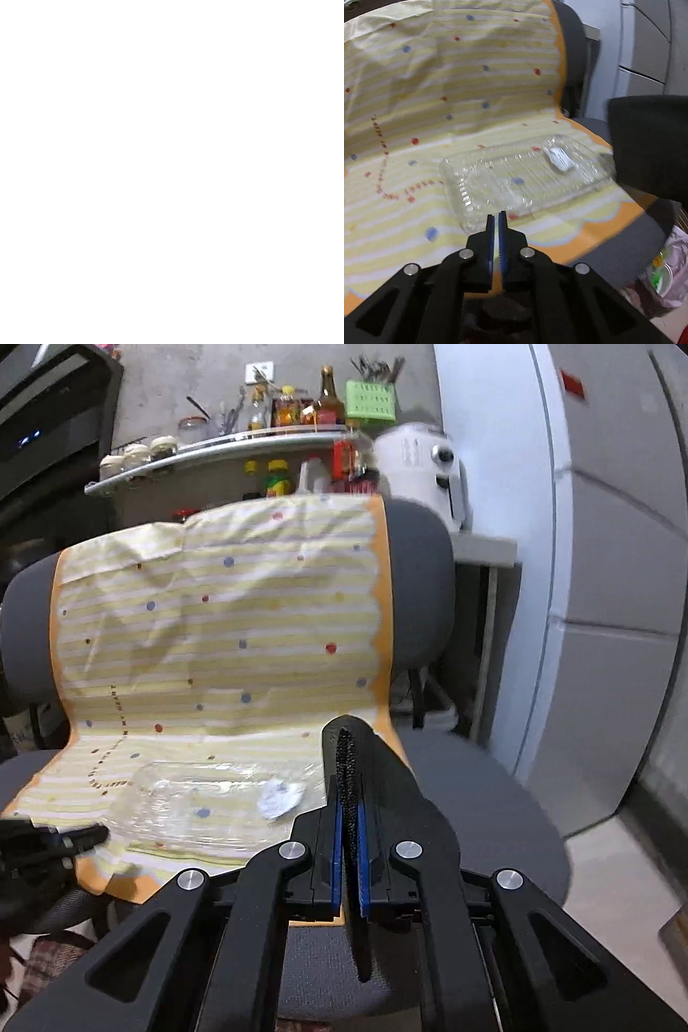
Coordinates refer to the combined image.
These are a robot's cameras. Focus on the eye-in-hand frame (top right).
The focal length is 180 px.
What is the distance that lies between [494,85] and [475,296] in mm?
354

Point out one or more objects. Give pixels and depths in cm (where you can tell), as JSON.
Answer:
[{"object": "yellow striped cloth", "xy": [439, 79], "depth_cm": 27.4}, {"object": "clear plastic container", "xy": [524, 176]}]

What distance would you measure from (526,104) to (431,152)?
24.1 centimetres

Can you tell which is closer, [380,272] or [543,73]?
[380,272]

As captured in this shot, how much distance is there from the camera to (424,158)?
28.6cm

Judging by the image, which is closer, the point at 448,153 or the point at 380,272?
the point at 380,272

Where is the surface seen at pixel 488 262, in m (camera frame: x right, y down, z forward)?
(-0.012, 0.042, 0.072)

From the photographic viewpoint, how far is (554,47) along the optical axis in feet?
1.10

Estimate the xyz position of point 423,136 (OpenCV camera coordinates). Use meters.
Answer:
(-0.195, -0.078, 0.330)

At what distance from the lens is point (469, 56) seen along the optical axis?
27.1 cm

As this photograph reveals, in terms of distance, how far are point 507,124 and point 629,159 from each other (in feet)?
0.90

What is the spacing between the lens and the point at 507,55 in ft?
1.00

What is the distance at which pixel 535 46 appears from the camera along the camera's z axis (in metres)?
0.32

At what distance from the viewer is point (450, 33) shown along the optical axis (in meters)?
0.23

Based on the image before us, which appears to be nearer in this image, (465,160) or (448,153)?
(465,160)

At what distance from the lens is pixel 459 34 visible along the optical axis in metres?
0.24

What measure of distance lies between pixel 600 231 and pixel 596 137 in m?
0.24

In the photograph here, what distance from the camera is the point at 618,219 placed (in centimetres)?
19.1
